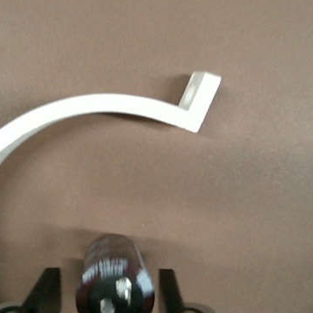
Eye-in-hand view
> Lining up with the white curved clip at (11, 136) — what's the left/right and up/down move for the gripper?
You'd go 1.5 inches left and 3.1 inches up.
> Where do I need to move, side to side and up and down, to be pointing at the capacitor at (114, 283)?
It needs 0.2 inches right and 1.0 inches up.
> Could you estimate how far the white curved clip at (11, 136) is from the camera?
I'd say 5.3 inches.
